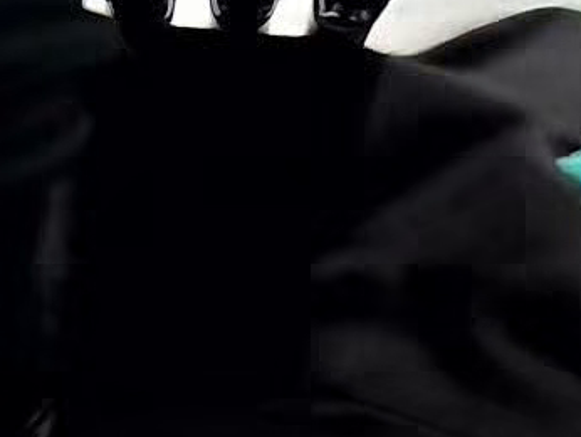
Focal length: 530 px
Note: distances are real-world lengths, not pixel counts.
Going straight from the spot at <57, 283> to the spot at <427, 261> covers 79 mm.
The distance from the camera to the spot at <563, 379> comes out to 83 mm.
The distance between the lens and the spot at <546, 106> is 161 mm.
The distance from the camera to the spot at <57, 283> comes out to 64 mm.
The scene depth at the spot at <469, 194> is 122 mm.
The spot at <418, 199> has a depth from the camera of 125 mm.
